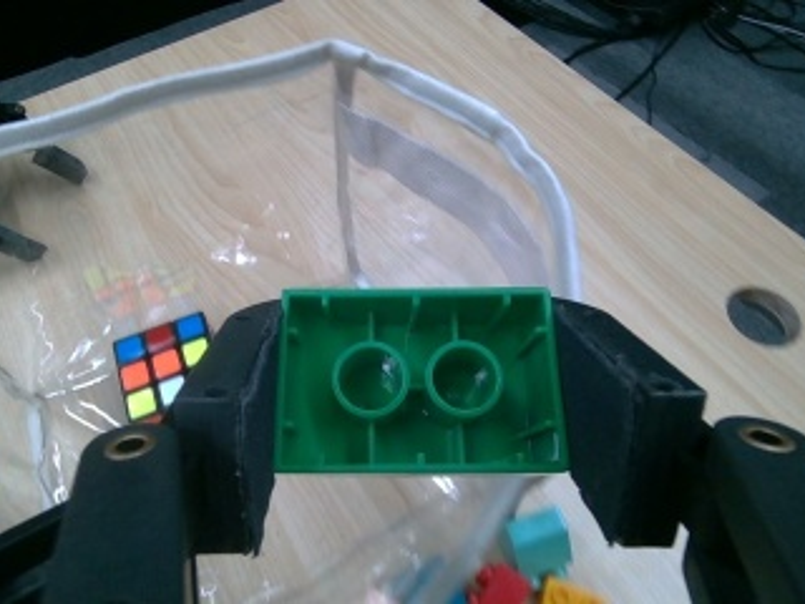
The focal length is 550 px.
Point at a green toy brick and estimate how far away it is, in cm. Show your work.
Pixel: (418, 386)
Opposite edges: (421, 290), (421, 471)
Span in the image = 471 - 290 = 181 px
True span ~ 3.1 cm
Distance = focal length * true span / span in the image = 550 * 3.1 / 181 = 9.4 cm
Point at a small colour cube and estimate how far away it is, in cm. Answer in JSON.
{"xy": [157, 353], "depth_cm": 31.8}
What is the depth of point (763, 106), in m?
1.446
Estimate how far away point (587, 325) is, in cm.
8.9
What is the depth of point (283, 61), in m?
0.214
